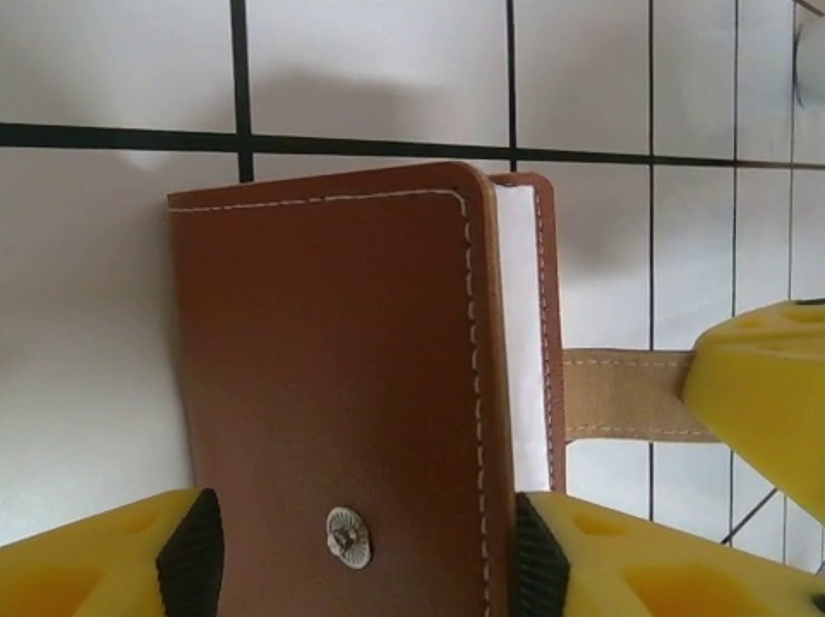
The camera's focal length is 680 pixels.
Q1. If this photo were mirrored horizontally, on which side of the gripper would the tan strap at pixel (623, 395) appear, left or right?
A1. Left.

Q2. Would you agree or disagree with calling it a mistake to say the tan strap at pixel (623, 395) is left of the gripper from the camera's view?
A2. Agree.

